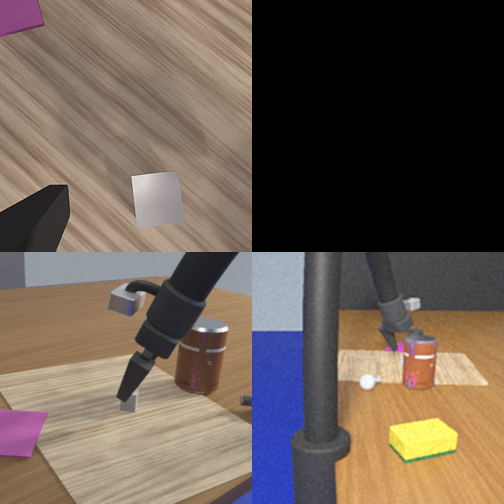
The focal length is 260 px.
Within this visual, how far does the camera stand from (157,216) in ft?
0.377

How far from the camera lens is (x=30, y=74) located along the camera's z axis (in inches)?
6.16

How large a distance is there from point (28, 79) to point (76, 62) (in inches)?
1.16

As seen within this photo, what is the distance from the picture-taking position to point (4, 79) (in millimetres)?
156

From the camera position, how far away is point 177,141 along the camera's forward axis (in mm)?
149

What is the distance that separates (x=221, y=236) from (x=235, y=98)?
78mm

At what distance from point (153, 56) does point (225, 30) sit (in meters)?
0.048

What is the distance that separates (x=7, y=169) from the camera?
14.7 centimetres

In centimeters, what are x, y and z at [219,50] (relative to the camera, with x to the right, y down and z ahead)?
(5.7, -4.6, 15.8)

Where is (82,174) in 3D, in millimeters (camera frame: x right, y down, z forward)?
(-23, 26, 146)

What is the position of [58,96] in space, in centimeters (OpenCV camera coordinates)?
(-3.9, -1.7, 15.4)

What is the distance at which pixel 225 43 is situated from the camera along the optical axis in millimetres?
159

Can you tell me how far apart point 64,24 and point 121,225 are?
12.1cm

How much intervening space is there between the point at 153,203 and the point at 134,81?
0.237 feet

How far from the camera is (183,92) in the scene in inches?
6.04

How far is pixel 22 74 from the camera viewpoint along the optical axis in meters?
0.157

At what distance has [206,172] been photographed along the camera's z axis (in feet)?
0.476
